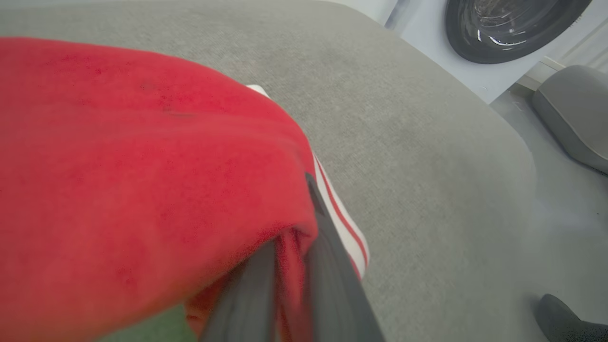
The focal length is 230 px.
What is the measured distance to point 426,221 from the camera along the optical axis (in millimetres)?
185

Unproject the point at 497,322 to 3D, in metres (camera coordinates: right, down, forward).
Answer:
(0.138, 0.113, 0.154)

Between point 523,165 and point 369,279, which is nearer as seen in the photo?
point 369,279

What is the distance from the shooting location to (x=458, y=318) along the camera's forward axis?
5.90 inches

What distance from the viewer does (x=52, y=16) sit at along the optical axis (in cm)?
19.0

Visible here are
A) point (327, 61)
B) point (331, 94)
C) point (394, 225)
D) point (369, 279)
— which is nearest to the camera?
point (369, 279)

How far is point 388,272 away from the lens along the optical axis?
0.15 m

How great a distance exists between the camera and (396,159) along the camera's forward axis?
20.9 cm

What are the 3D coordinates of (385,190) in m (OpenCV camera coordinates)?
(0.066, 0.022, 0.184)

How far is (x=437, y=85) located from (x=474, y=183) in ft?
0.56

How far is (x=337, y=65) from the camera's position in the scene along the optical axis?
27.0 centimetres

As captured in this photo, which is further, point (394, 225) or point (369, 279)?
point (394, 225)

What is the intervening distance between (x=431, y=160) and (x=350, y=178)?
4.19 inches

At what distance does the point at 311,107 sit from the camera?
0.21 meters

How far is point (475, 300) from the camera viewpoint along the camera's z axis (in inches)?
6.40

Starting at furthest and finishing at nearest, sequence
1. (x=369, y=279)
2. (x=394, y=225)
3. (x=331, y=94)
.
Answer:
(x=331, y=94)
(x=394, y=225)
(x=369, y=279)

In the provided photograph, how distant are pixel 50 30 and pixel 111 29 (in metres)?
0.04

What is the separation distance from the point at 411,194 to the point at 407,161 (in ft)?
0.11

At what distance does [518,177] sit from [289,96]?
0.966 ft

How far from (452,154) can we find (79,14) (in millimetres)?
396

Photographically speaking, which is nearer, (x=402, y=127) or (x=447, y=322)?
(x=447, y=322)

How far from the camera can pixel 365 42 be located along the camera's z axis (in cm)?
35.0

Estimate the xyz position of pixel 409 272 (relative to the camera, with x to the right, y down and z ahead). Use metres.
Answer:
(0.072, 0.074, 0.154)
